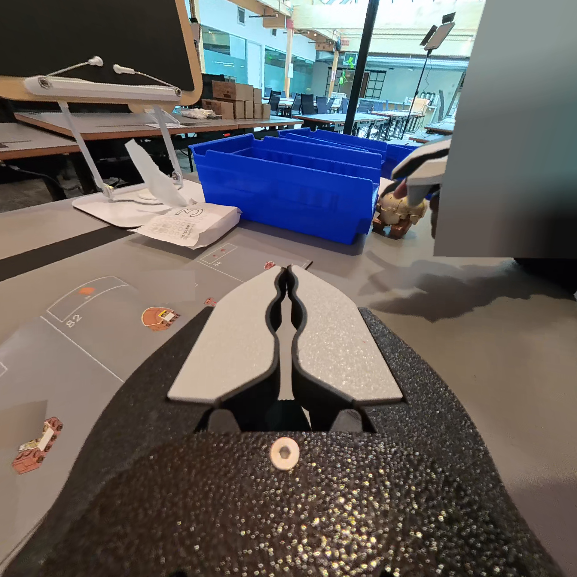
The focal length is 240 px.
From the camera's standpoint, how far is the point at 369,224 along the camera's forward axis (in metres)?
0.35

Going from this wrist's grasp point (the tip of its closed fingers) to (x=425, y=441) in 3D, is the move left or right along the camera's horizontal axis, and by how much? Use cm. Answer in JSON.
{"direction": "right", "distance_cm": 3.2}

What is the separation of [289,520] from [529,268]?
1.664 feet

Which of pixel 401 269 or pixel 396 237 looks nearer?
pixel 401 269

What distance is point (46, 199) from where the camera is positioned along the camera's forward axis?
7.570 ft

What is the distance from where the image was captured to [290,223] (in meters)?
0.40

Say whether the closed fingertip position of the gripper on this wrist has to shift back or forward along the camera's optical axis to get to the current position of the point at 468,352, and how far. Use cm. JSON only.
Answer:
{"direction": "forward", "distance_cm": 9.3}

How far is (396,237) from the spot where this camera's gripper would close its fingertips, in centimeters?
34.9

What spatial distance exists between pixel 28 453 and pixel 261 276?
0.17m

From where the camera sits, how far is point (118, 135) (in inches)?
53.63

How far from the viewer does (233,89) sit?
225.6 cm

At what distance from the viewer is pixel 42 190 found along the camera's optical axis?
7.978 ft

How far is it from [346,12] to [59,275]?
24.125 feet

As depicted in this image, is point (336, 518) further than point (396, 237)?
No

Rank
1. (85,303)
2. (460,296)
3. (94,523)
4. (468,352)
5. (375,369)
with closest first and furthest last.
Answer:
(94,523)
(375,369)
(85,303)
(468,352)
(460,296)

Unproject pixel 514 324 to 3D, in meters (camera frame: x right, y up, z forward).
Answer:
(0.256, -0.041, 0.274)

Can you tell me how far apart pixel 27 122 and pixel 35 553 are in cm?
228.2

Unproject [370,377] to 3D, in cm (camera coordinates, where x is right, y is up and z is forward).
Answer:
(2.3, -2.5, 6.9)

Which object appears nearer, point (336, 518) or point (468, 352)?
point (336, 518)

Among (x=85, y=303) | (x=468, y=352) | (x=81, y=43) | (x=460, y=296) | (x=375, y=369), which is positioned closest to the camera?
(x=375, y=369)

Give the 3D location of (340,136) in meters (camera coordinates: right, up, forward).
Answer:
(0.175, 0.511, 0.813)

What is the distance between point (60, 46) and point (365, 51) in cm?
140.6

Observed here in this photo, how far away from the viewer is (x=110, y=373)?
15.7 cm

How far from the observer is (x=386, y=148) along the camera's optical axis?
779mm

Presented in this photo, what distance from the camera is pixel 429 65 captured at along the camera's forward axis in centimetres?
497.3

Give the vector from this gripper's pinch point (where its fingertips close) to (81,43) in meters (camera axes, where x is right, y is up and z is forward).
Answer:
(-0.285, 0.329, 0.192)

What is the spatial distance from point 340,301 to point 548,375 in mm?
261
